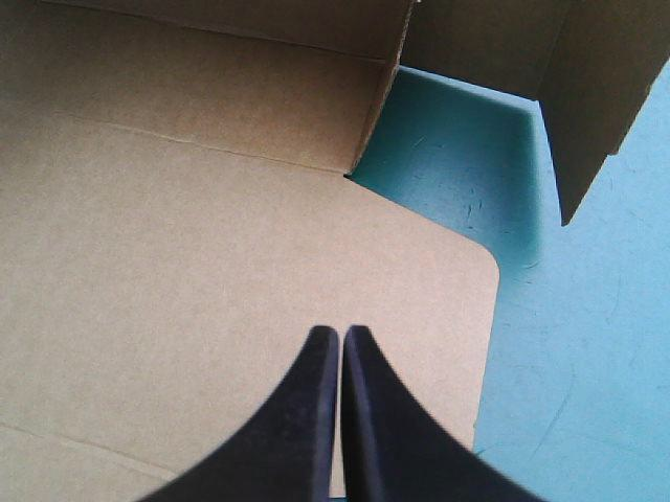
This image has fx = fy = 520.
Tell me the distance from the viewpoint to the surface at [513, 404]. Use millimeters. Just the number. 255
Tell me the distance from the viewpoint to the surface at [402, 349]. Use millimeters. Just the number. 268
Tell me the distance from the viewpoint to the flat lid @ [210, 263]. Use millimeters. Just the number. 293
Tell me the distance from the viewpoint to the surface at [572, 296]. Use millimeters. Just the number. 278
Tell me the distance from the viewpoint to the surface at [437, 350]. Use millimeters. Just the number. 268
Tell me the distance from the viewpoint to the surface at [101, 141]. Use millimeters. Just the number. 332
